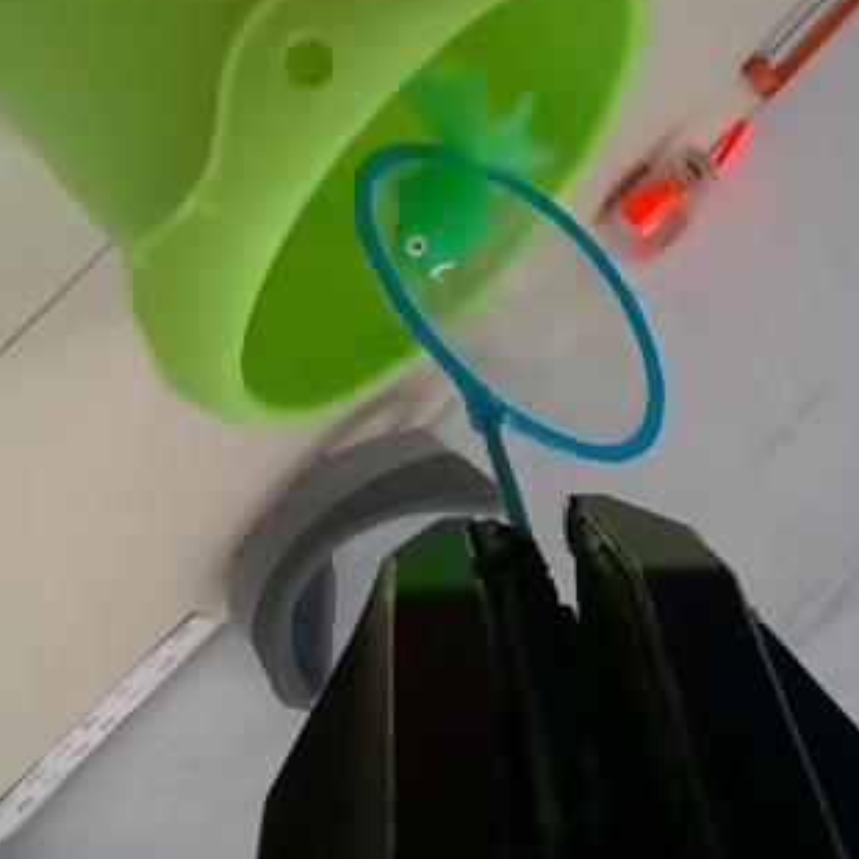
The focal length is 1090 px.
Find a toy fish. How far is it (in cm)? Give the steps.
Pixel: (444, 198)
Edge pixels: (462, 259), (483, 77)
Size in the image = sqrt((483 - 462)^2 + (259 - 77)^2) = 183 px
Actual size: about 3.2 cm
Distance from the camera = focal length * actual size / size in the image = 1090 * 3.2 / 183 = 19.1 cm
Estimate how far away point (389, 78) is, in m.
0.133
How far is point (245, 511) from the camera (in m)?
0.483
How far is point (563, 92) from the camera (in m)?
0.196
